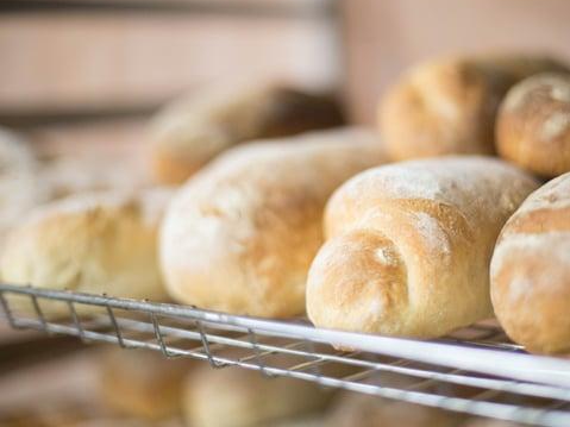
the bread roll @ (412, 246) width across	0.108m.
